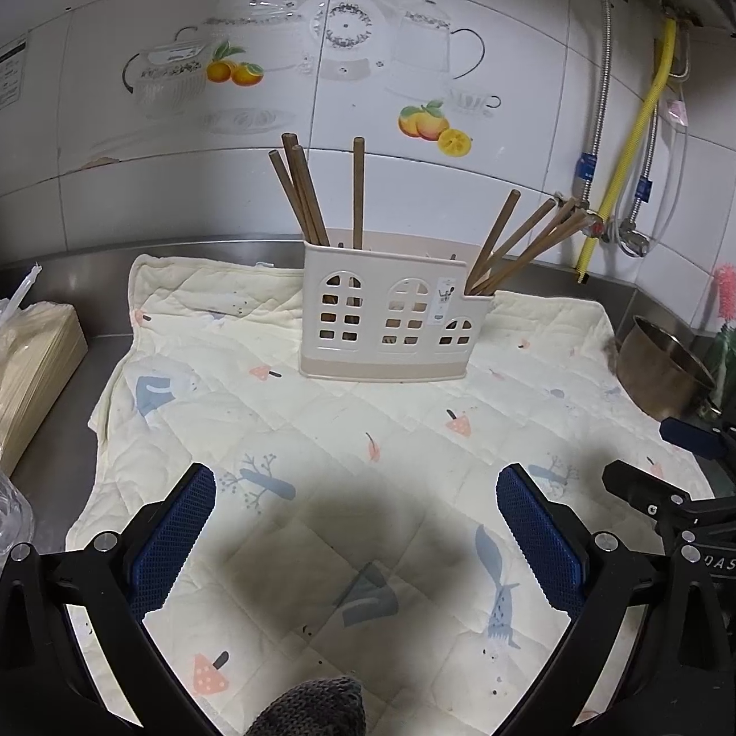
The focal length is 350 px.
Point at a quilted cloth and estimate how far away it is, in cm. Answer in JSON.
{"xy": [357, 546], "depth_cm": 22.4}
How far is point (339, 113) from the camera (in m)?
0.32
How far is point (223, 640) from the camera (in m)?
0.15
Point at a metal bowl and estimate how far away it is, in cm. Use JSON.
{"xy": [648, 373], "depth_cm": 36.6}
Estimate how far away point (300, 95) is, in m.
0.30
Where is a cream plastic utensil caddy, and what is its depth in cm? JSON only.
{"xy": [385, 312], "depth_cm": 32.6}
